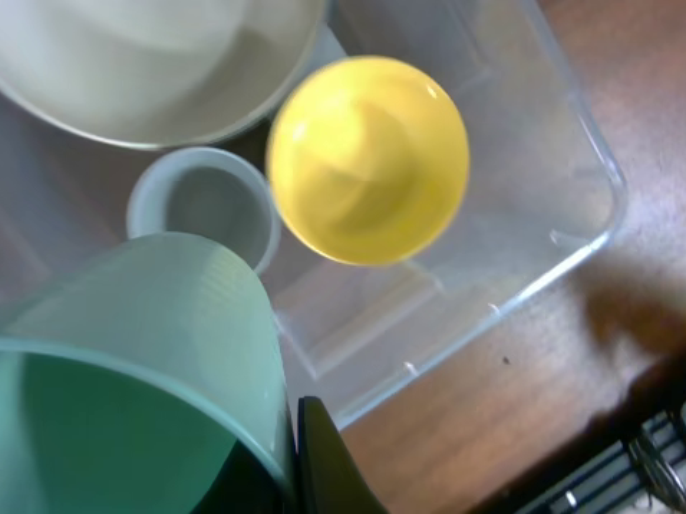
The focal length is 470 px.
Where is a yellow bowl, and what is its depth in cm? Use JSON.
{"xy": [368, 147], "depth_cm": 31.7}
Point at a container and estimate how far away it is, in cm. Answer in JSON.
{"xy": [10, 190], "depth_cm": 31.9}
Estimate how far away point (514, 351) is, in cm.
38.4
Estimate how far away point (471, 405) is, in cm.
38.7
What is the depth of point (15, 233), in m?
0.324
